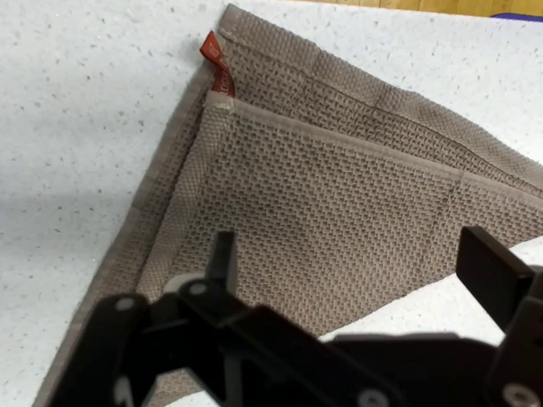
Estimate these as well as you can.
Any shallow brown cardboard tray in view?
No
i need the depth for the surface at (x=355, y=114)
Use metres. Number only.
0.275
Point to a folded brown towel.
(x=322, y=186)
